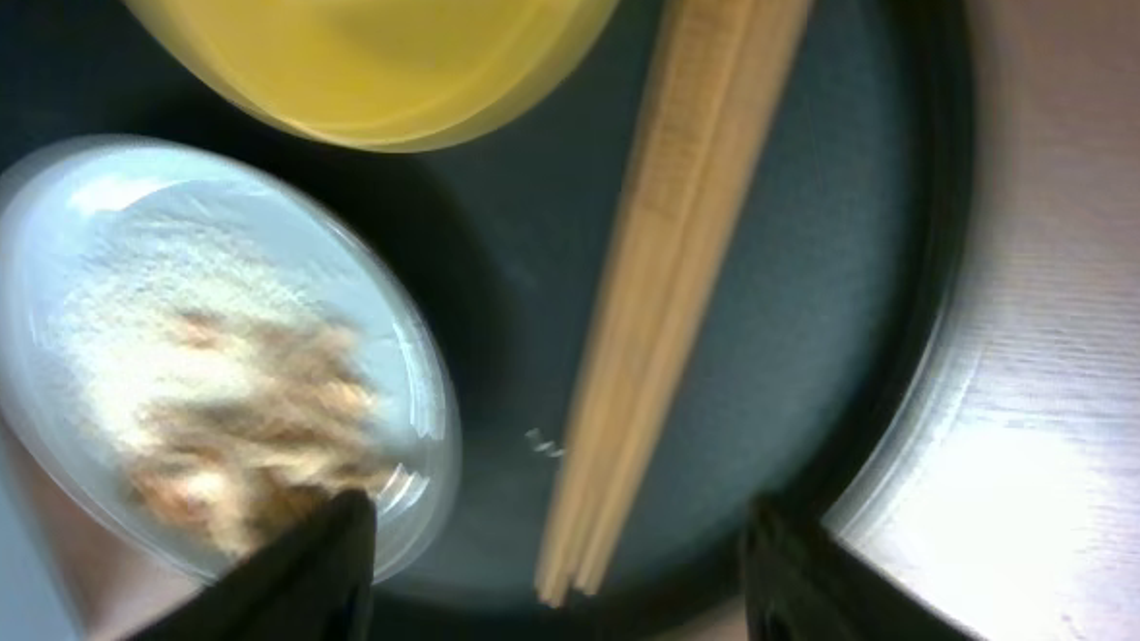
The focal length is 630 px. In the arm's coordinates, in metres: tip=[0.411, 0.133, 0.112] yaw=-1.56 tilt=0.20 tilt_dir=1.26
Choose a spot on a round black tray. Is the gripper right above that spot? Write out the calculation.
Round black tray: pixel (479, 213)
Spot straight below the gripper: (624, 277)
Gap right in the image ≈ -0.048 m
Gap up in the image ≈ 0.017 m
Image right, in the arm's axes = (cos(yaw), sin(yaw)) = (cos(-1.56), sin(-1.56)) = (0.011, -1.000)
Image up, in the arm's axes = (-sin(yaw), cos(yaw)) = (1.000, 0.011)
Move = gap right * image right + gap up * image up = -0.048 * (0.011, -1.000) + 0.017 * (1.000, 0.011) = (0.016, 0.048) m
New position = tip + move = (0.411, 0.133) + (0.016, 0.048) = (0.427, 0.181) m
Distance to move = sqrt(0.016^2 + 0.048^2) = 0.051 m
Lined up (within 0.02 m)? 0.051 >= 0.02, so no
